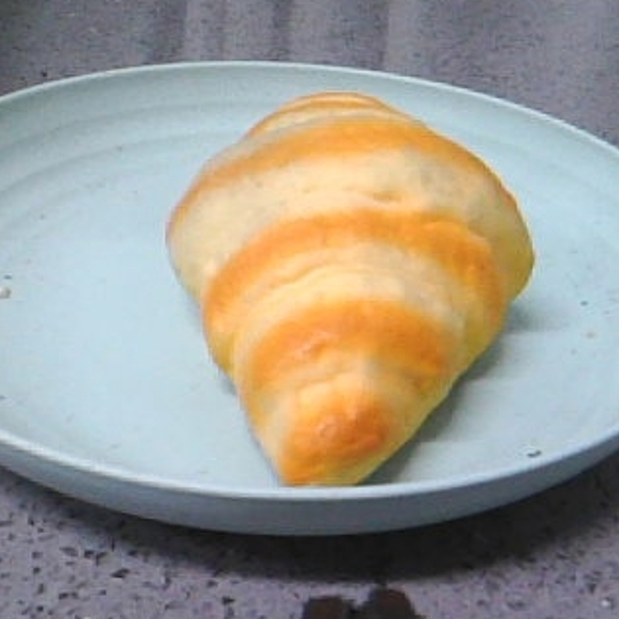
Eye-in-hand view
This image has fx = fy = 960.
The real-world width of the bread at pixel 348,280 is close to 7 cm.
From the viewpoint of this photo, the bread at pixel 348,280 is 19 cm away.
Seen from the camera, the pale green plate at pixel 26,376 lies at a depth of 21 cm.
